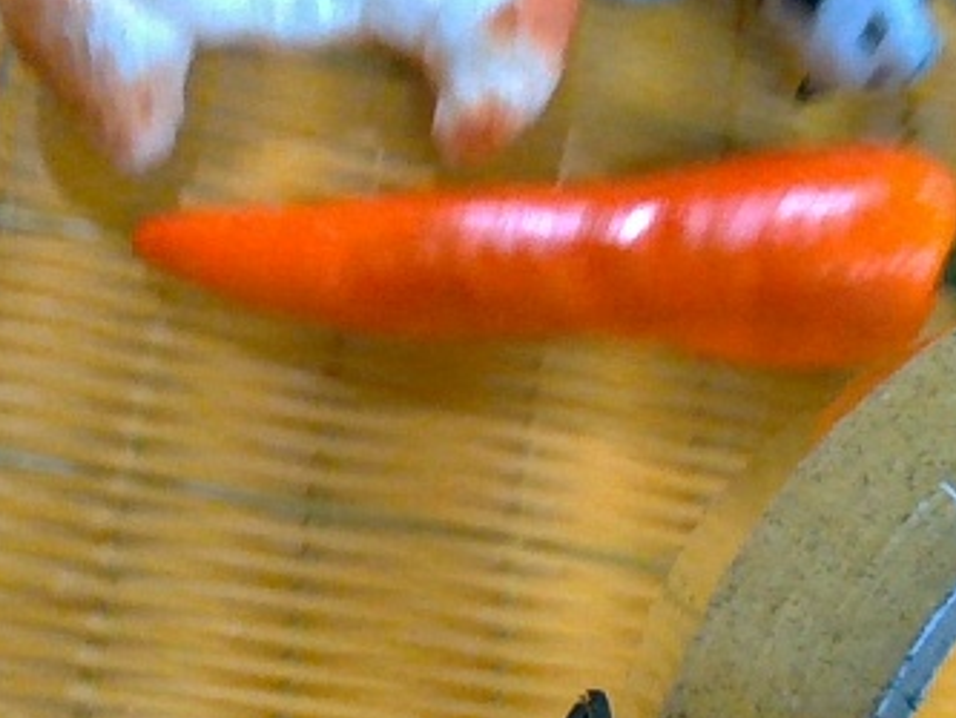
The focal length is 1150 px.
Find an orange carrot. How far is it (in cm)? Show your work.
Position in the image: (765, 259)
Edge pixels: (257, 309), (951, 246)
Apparent size = sqrt((951 - 257)**2 + (309 - 246)**2) = 697 px
Physical size ~ 12.0 cm
Depth = focal length * physical size / apparent size = 1150 * 12.0 / 697 = 19.8 cm
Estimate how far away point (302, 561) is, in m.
0.201
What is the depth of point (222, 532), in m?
0.198
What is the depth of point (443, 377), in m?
0.213
